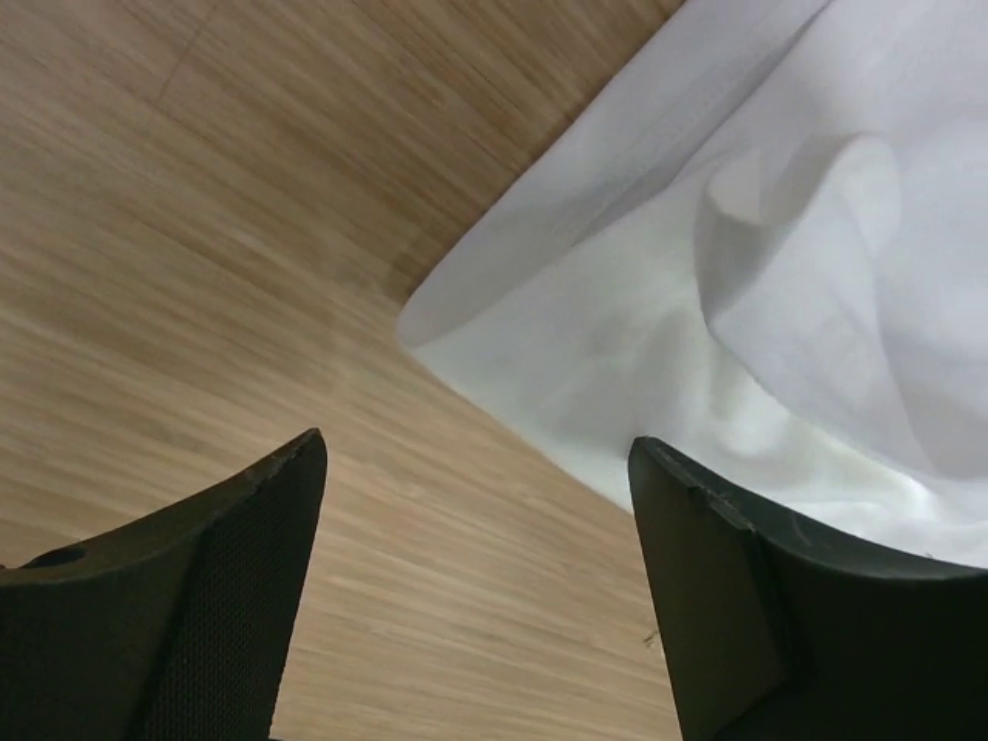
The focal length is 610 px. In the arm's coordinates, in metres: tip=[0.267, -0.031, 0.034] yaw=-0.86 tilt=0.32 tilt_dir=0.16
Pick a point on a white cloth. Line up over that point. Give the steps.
White cloth: at (777, 176)
Spot straight below the gripper: (468, 393)
Error right in the picture: about 0.074 m
Error up in the picture: about 0.059 m
Picture right, in the arm's axes = (cos(yaw), sin(yaw)) = (cos(-0.86), sin(-0.86)) = (0.652, -0.758)
Picture up, in the arm's axes = (-sin(yaw), cos(yaw)) = (0.758, 0.652)
Move = error right * picture right + error up * picture up = 0.074 * (0.652, -0.758) + 0.059 * (0.758, 0.652) = (0.093, -0.018) m
New position = tip + move = (0.267, -0.031) + (0.093, -0.018) = (0.360, -0.049) m
Length of the move = sqrt(0.093^2 + (-0.018)^2) = 0.095 m
Already lined up (within 0.02 m)? 0.095 >= 0.02, so no
